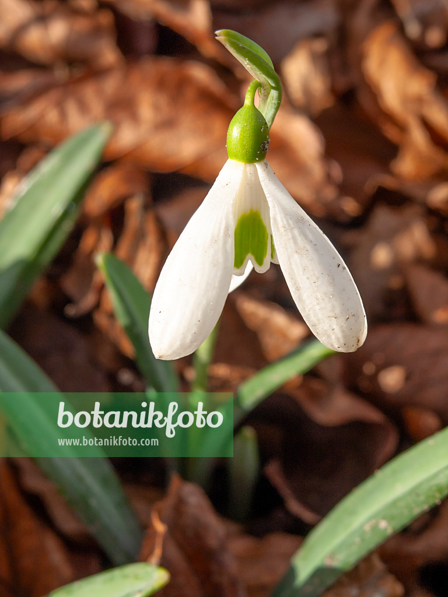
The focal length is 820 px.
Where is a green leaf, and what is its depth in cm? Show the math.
Pixel: (135, 320)
Endpoints: (107, 253), (165, 390)
Apparent span = √((165 − 107)² + (390 − 253)²) = 149 px
Physical span ≈ 2.1 cm
Depth = focal length × physical span ÷ apparent span = 820 × 2.1 ÷ 149 = 11.6 cm
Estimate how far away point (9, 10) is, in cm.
17.9
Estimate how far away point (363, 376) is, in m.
0.146
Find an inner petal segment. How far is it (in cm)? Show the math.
Pixel: (251, 224)
Endpoints: (250, 164), (258, 272)
Apparent span = √((258 − 250)² + (272 − 164)²) = 108 px
Physical span ≈ 1.1 cm
Depth = focal length × physical span ÷ apparent span = 820 × 1.1 ÷ 108 = 8.4 cm
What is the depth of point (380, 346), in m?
0.147
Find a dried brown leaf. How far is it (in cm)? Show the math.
Pixel: (319, 445)
Endpoints: (245, 424), (392, 451)
Apparent span = √((392 − 245)² + (451 − 424)²) = 149 px
Physical span ≈ 2.4 cm
Depth = focal length × physical span ÷ apparent span = 820 × 2.4 ÷ 149 = 13.2 cm
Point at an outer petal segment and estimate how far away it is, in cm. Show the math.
Pixel: (197, 273)
Endpoints: (167, 358), (234, 162)
Apparent span = √((234 − 167)² + (358 − 162)²) = 207 px
Physical span ≈ 2.0 cm
Depth = focal length × physical span ÷ apparent span = 820 × 2.0 ÷ 207 = 7.9 cm
